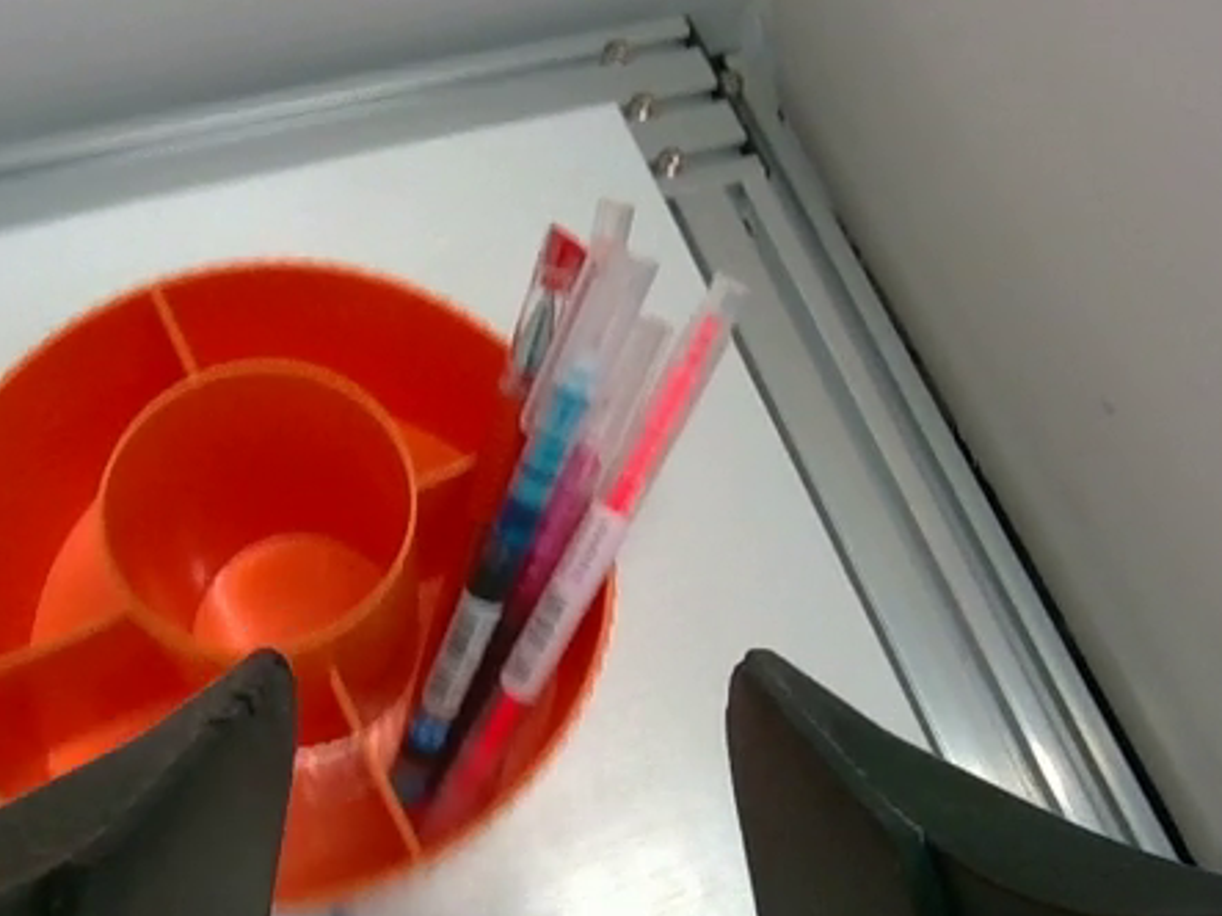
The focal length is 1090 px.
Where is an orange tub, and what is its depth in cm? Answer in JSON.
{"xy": [216, 473], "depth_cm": 24.7}
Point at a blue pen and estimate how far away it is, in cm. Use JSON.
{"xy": [613, 299], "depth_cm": 21.7}
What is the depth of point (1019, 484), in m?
0.397
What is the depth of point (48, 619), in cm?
25.9
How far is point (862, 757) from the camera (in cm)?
10.2
